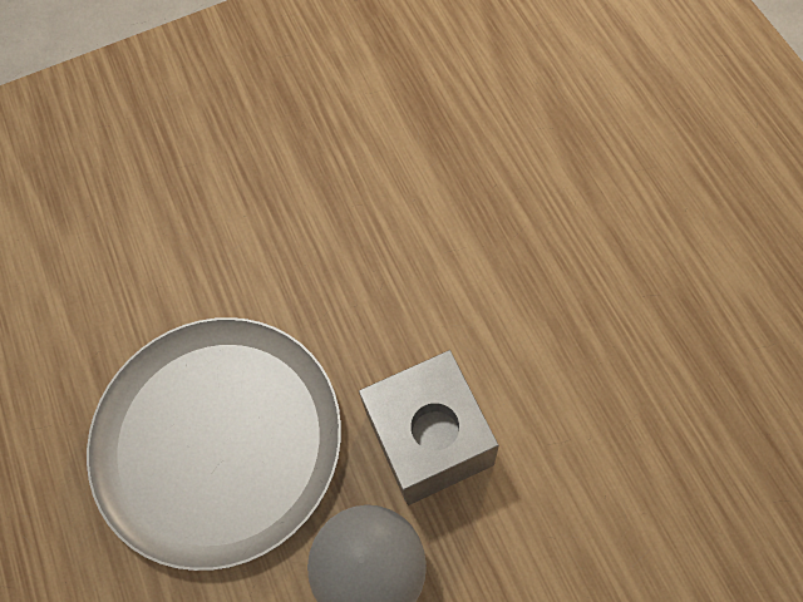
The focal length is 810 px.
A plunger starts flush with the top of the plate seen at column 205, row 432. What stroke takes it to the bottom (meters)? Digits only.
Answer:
0.011
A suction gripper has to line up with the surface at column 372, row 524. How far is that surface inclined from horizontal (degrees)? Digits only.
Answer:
37
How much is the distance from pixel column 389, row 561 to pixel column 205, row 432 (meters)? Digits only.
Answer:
0.162
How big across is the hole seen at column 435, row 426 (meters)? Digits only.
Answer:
0.028
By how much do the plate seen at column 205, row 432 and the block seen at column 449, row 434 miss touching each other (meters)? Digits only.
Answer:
0.016
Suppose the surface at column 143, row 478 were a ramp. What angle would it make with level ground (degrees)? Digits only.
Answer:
0
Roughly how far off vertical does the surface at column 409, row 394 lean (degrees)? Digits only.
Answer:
90
